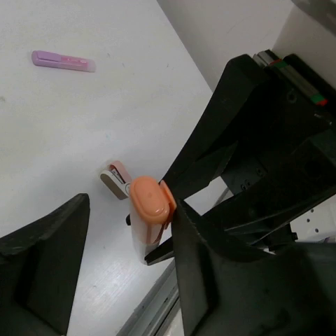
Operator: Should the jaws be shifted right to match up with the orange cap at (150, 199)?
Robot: yes
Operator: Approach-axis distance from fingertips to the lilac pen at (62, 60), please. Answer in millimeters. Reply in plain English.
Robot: Projected onto the approach axis, the distance from the fingertips to the lilac pen at (62, 60) comes to 366 millimeters.
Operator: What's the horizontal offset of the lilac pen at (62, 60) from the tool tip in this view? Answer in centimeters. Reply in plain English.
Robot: Measured left/right from the fingertips, the lilac pen at (62, 60) sits 13 centimeters to the left.
